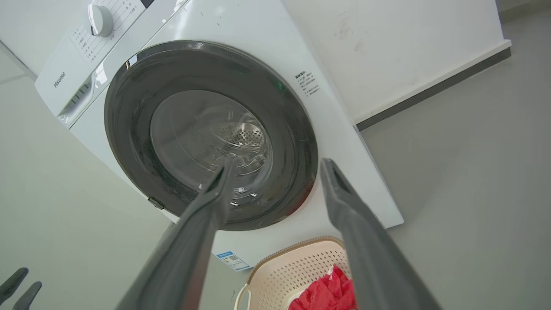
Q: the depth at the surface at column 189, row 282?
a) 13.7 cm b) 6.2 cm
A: b
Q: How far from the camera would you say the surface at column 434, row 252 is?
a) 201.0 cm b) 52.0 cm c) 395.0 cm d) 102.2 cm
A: b
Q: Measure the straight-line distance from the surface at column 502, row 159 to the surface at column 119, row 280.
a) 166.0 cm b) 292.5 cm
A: a
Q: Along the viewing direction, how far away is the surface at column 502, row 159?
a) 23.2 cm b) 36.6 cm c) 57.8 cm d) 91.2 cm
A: c
